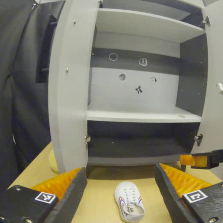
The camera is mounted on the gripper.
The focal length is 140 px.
Question: Tell me the distance from the viewpoint to the shoe cabinet at (142, 115). Report lengths in centimetres. A rough figure will do. Reply in plain English.
Answer: 47 cm, roughly.

Question: Range to pixel (152, 71), in centimetres? A rough figure will do. Reply in plain English.
Answer: Estimated at 63 cm.

Question: I need to know: is pixel (54, 125) nearer the camera than pixel (69, 74) is? Return a boolean.
Answer: true

